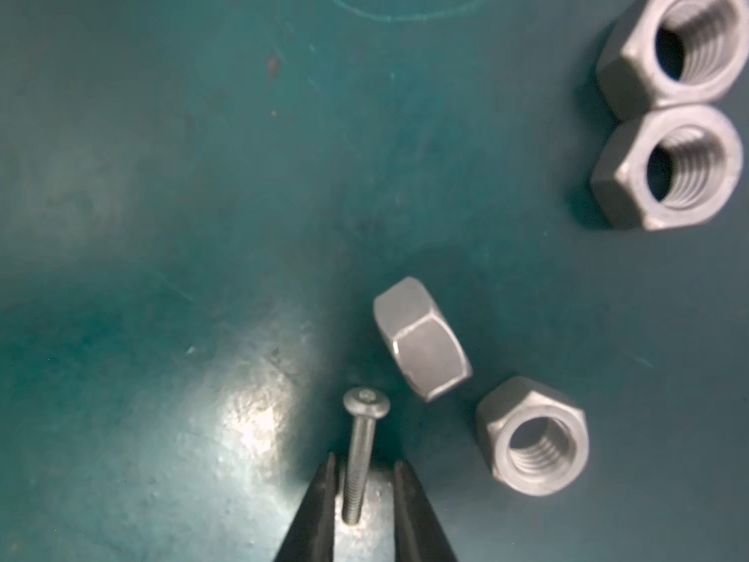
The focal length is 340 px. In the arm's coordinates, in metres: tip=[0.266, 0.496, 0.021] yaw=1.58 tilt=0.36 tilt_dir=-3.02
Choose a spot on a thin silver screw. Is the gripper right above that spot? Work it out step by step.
Thin silver screw: pixel (361, 446)
Where the gripper would land: (354, 482)
Offset right in the image ≈ 0.002 m
Offset up in the image ≈ 0.013 m
Image right, in the arm's axes = (cos(yaw), sin(yaw)) = (cos(1.58), sin(1.58)) = (-0.009, 1.000)
Image up, in the arm's axes = (-sin(yaw), cos(yaw)) = (-1.000, -0.009)
Move = offset right × image right + offset up × image up = 0.002 × (-0.009, 1.000) + 0.013 × (-1.000, -0.009) = (-0.013, 0.002) m
New position = tip + move = (0.266, 0.496) + (-0.013, 0.002) = (0.253, 0.498) m
Length of the move = √((-0.013)² + 0.002²) = 0.013 m
Lined up (within 0.02 m)? 0.013 < 0.02, so yes
